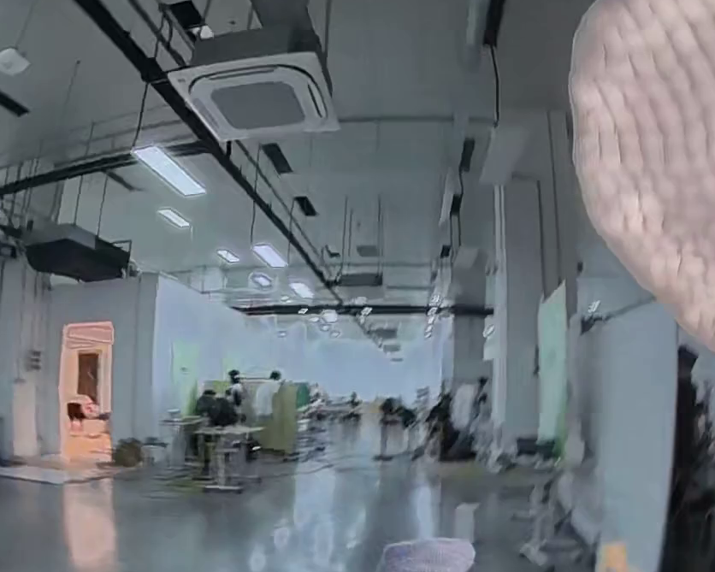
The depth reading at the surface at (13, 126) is 20.3 feet.
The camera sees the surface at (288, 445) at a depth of 23.3 feet.
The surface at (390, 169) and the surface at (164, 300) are 13.9 feet apart.
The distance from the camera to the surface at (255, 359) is 25.5 feet.
